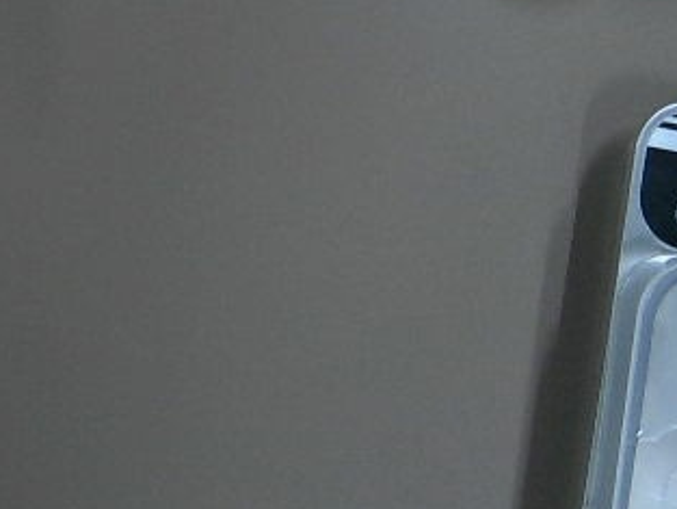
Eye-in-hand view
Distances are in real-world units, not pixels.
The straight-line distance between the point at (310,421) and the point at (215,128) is eleven centimetres.
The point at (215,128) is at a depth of thirty-four centimetres.
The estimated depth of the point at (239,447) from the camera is thirty-five centimetres.
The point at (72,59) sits thirty-three centimetres from the camera.
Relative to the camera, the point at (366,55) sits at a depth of thirty-five centimetres.
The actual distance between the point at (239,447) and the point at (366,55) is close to fourteen centimetres.
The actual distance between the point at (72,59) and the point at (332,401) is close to fifteen centimetres.
